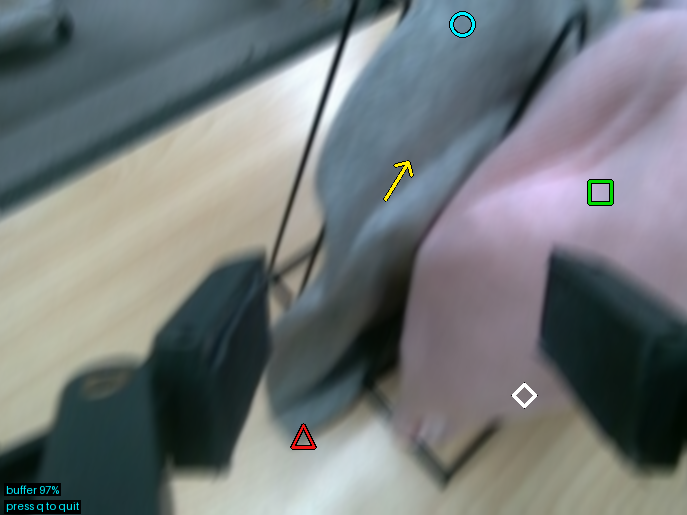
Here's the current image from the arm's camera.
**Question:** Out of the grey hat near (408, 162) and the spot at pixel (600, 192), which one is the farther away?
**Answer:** That would be the grey hat near (408, 162).

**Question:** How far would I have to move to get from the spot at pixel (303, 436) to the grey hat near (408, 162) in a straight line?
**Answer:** Estimated: 6.4 in.

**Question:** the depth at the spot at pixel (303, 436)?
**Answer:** Roughly 9.7 in.

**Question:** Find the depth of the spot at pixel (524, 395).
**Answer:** Estimated at 6.1 in.

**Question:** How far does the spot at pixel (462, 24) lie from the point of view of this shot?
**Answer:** Looks like 5.5 in.

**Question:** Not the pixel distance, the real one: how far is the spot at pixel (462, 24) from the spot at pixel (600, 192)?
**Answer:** 2.6 in

